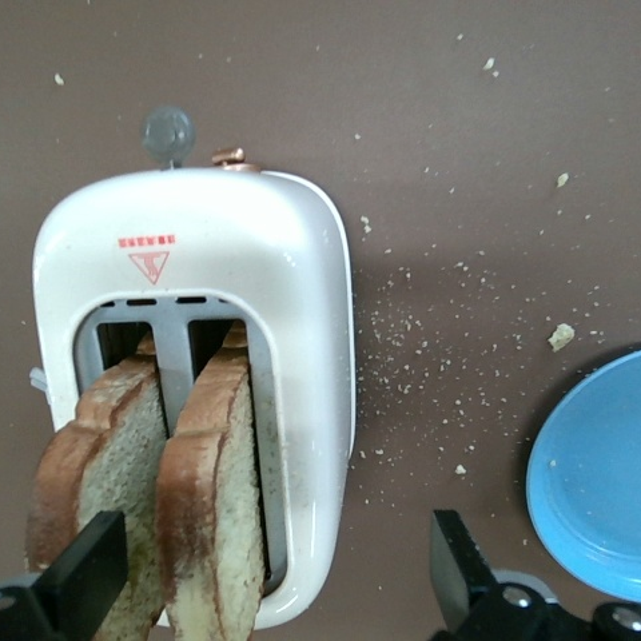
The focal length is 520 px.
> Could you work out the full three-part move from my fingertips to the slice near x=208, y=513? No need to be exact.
22 mm to the left, 4 mm up, 4 mm back
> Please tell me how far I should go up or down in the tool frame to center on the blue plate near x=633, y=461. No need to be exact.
53 mm down
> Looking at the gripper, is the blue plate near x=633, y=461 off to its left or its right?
right
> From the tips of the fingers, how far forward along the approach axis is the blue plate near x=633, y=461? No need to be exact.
200 mm
